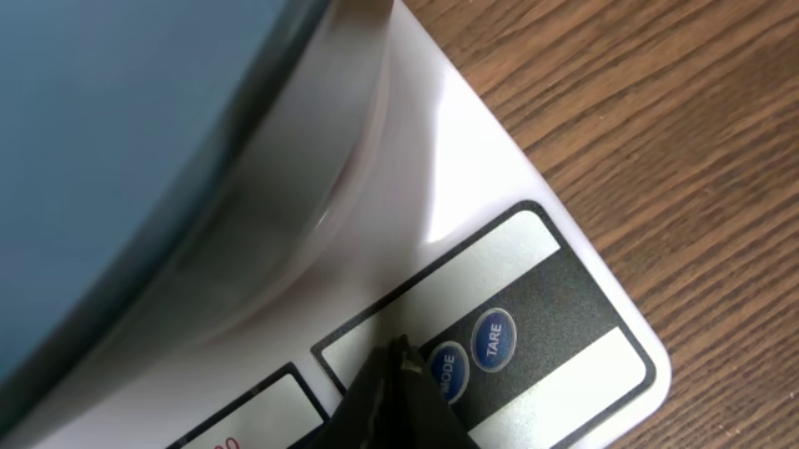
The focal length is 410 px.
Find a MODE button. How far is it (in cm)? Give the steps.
Location: (446, 369)
Edges: (440, 344), (464, 392)
Size in the image = √((464 - 440)² + (392 - 344)²) = 54 px
True size ≈ 1.3 cm
Depth = focal length · true size / size in the image = 410 · 1.3 / 54 = 9.9 cm
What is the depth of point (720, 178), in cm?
11.8
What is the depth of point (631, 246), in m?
0.118
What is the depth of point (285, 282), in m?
0.104
